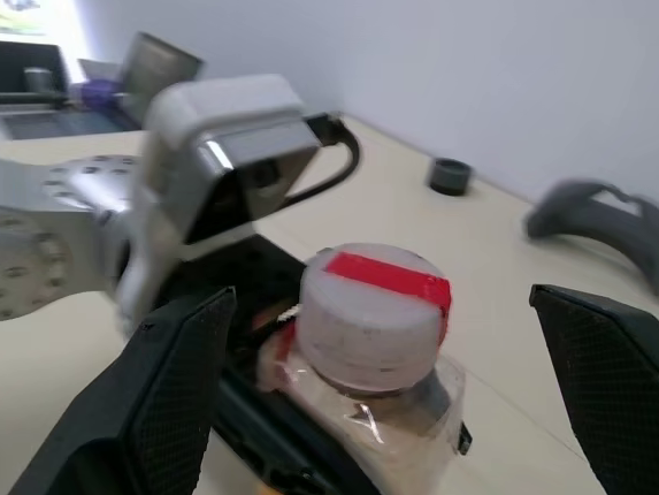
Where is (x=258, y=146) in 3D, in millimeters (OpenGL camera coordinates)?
(-19, 28, -125)

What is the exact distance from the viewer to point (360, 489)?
0.108 metres

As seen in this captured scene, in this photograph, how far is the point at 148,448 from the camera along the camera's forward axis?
0.200 feet

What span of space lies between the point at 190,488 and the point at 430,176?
25.62 inches

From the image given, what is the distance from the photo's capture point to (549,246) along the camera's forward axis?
1.874 ft

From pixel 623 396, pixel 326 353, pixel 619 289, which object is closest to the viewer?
pixel 623 396

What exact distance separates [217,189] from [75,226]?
0.101 metres

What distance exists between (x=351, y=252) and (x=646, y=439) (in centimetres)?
8.0

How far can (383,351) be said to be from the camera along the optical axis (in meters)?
0.104

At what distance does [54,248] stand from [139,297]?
51mm

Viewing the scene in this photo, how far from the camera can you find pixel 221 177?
0.118m

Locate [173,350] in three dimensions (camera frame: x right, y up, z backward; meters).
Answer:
(-0.024, -0.016, -0.071)

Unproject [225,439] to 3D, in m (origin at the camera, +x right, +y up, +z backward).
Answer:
(-0.029, -0.054, -0.128)

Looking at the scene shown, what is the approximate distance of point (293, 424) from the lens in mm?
116

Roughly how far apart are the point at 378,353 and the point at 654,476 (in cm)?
5.5

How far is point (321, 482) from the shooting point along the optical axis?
10.7cm

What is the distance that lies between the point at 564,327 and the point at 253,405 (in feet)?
0.263

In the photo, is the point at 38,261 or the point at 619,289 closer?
the point at 38,261

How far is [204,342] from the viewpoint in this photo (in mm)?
83

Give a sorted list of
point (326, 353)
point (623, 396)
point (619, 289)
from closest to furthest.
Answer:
point (623, 396) < point (326, 353) < point (619, 289)

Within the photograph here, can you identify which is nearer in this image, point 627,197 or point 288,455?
point 288,455

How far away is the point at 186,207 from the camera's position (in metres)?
0.131

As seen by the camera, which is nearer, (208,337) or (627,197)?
(208,337)
